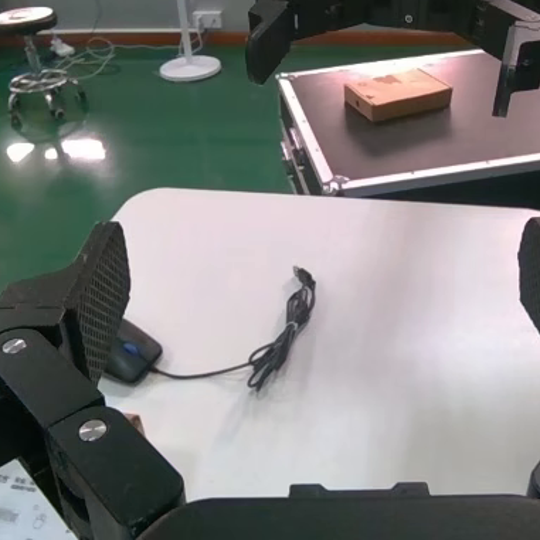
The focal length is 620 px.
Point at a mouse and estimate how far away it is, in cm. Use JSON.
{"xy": [133, 356], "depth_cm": 60.5}
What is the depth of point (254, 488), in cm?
50.3
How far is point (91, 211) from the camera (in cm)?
229.0
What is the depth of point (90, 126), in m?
2.893
